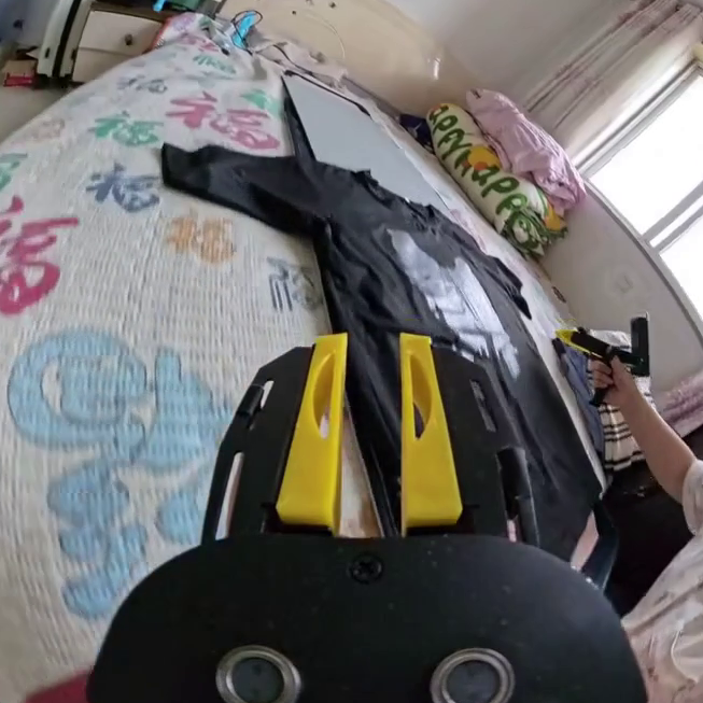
Can you see the black short sleeve shirt? Reply YES or NO. YES.
Is the surface at 335,166 nearer the camera than the surface at 402,151, or is it the reverse? That's the surface at 335,166.
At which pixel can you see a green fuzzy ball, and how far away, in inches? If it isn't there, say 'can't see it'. can't see it
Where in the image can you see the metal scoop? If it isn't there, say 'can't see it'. can't see it
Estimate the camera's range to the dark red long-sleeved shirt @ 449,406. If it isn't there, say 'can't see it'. can't see it
Depth check: which is nearer the camera, the surface at 200,267 or the surface at 335,124? I'd say the surface at 200,267.
